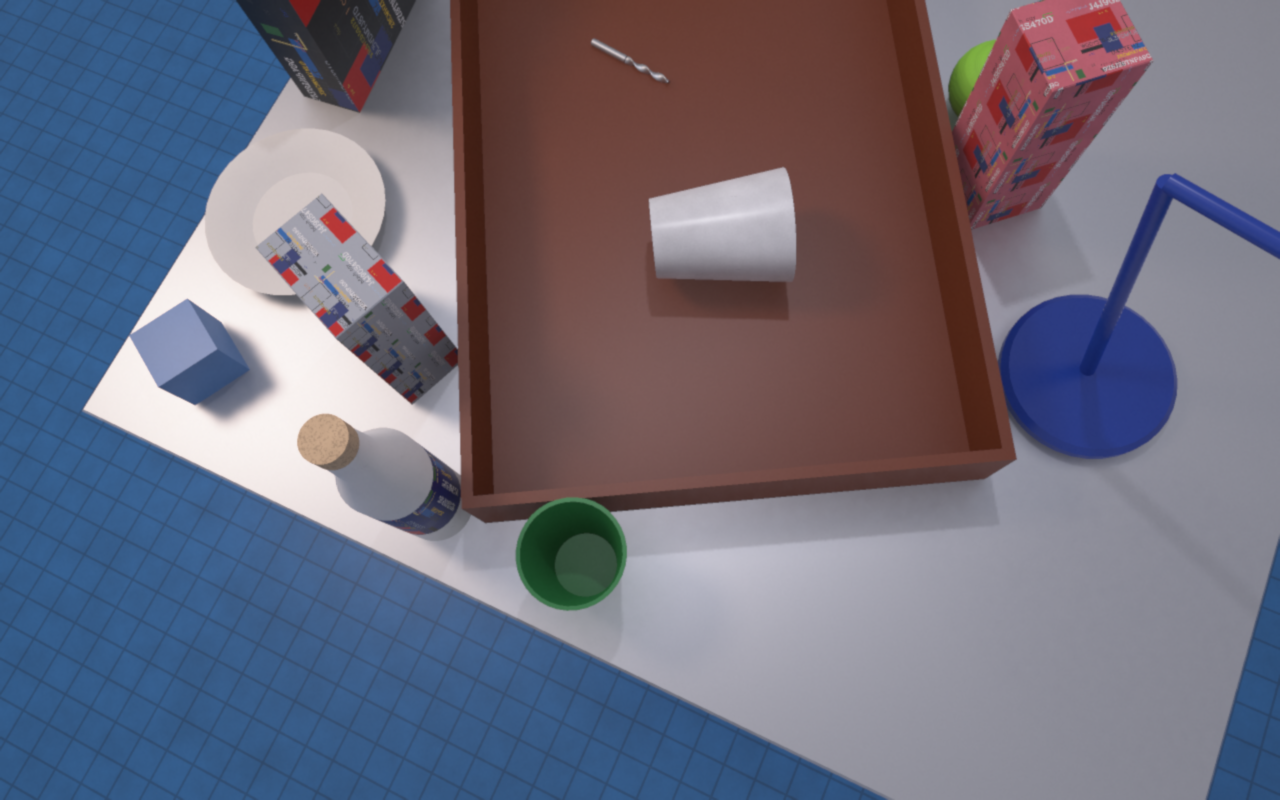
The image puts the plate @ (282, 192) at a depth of 81.7 cm.
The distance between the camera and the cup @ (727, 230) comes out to 69.0 cm.
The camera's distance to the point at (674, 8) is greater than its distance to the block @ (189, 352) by 12.1 cm.
